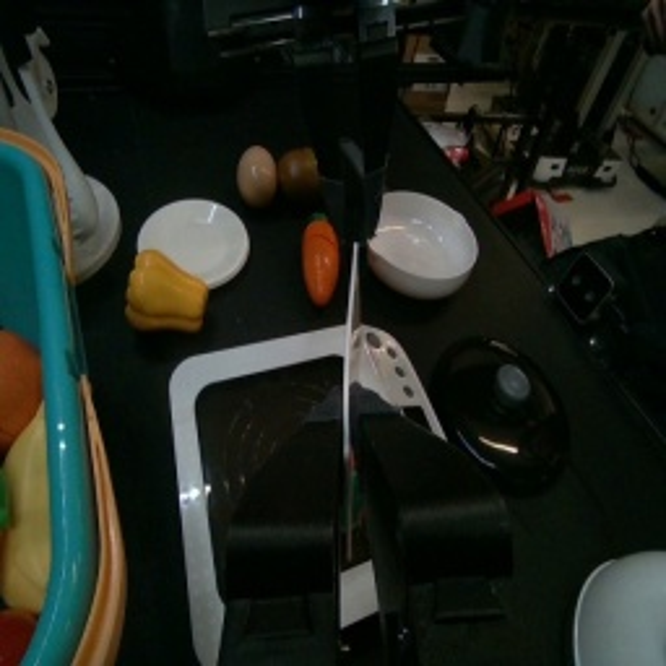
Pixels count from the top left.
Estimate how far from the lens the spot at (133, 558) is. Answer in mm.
Roughly 242 millimetres
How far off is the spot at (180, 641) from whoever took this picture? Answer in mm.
Roughly 224 millimetres
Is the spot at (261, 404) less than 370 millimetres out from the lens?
Yes
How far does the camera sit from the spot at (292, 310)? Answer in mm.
Roughly 369 millimetres
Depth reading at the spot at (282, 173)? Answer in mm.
Roughly 436 millimetres
